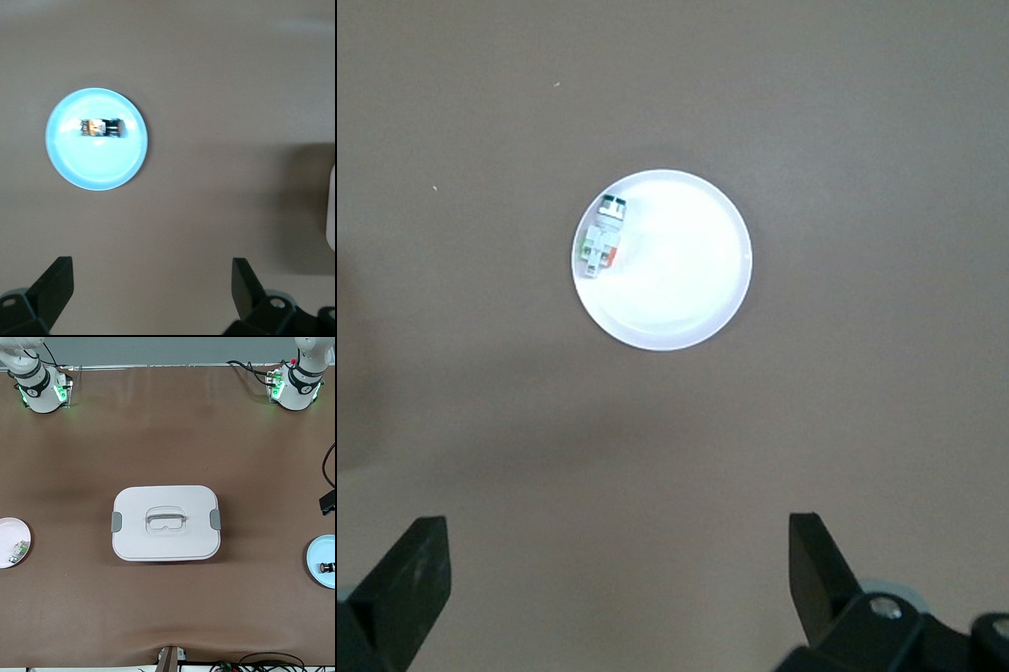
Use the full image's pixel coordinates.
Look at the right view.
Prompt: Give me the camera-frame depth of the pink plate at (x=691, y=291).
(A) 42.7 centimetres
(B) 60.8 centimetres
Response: B

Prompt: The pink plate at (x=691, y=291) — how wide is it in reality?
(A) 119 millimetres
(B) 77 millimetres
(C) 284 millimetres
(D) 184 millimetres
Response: D

